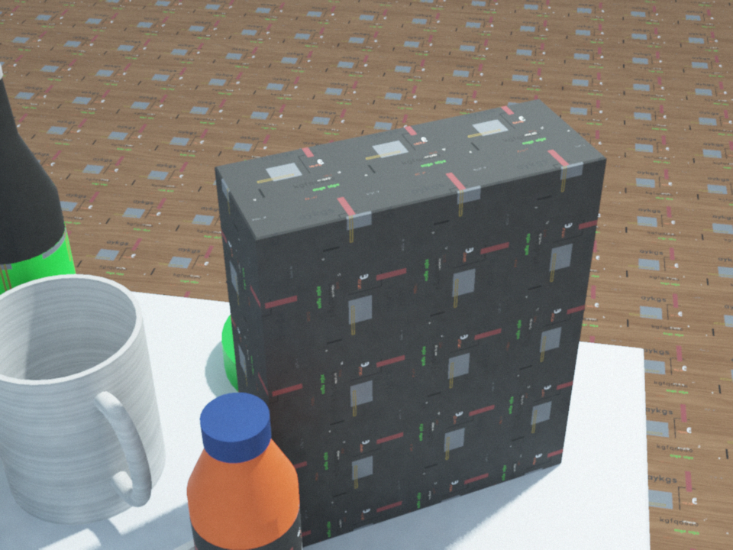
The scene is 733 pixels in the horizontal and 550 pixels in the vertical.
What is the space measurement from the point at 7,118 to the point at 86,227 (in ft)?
5.879

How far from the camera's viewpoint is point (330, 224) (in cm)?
46.3

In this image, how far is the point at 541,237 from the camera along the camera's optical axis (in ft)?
1.696

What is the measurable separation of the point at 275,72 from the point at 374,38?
0.342 m

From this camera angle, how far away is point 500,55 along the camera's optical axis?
2.968m

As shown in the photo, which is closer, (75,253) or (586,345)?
(586,345)

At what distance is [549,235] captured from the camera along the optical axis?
1.700 feet

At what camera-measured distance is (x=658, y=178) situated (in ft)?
8.053

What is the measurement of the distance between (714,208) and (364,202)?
2031 mm

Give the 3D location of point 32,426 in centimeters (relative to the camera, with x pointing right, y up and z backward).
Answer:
(-17.1, -7.8, -55.0)

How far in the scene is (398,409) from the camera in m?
0.548

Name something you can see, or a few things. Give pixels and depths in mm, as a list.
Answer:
- mug (78,411): 547 mm
- box (412,305): 510 mm

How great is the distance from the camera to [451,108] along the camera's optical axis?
2725mm

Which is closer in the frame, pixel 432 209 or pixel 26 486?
pixel 432 209

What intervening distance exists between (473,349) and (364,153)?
116mm

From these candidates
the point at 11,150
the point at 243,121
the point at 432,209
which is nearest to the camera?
the point at 432,209

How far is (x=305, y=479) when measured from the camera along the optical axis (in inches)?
21.67

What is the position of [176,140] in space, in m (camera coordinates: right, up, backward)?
(-0.461, 0.327, -2.608)
